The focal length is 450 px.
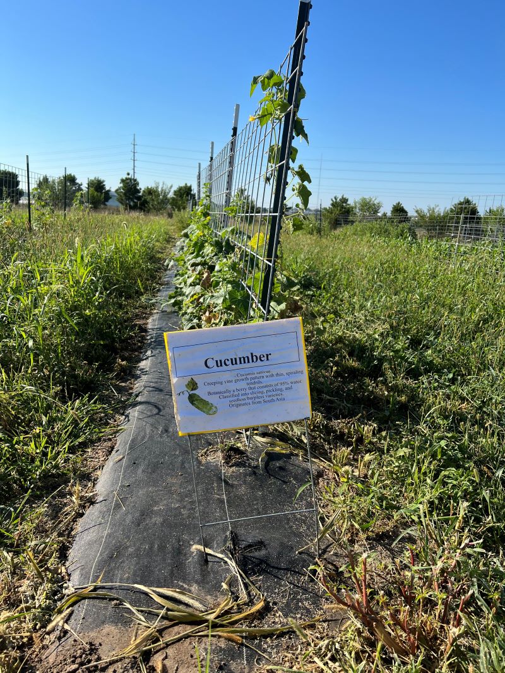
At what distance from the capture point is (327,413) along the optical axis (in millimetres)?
2660

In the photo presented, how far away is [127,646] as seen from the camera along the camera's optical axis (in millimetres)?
1306

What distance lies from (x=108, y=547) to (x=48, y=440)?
96 centimetres

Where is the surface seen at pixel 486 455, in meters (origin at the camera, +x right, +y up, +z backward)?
(1.07, -0.54, -2.06)

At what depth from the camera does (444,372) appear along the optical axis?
2889 mm

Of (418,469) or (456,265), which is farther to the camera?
(456,265)

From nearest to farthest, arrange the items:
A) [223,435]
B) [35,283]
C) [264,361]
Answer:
[264,361] → [223,435] → [35,283]

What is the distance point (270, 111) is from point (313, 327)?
6.32 ft

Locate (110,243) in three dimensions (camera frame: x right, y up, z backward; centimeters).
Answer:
(-176, 115, -557)

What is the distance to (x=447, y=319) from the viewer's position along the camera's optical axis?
3.60 m

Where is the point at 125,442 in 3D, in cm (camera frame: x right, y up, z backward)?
(-68, -57, -242)

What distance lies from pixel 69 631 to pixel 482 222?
17.4 m

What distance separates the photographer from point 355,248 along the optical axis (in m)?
7.65

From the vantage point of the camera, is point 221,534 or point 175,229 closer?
point 221,534

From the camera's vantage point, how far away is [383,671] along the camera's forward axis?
1.19 metres

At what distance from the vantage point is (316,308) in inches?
164

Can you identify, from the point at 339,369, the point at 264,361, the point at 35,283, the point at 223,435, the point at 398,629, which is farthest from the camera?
the point at 35,283

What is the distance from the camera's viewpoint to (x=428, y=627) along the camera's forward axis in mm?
1291

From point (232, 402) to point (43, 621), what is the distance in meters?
0.91

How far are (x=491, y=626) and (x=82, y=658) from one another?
114cm

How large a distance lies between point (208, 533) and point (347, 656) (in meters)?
0.69

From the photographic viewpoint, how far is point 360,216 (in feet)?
68.1

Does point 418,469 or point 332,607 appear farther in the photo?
point 418,469
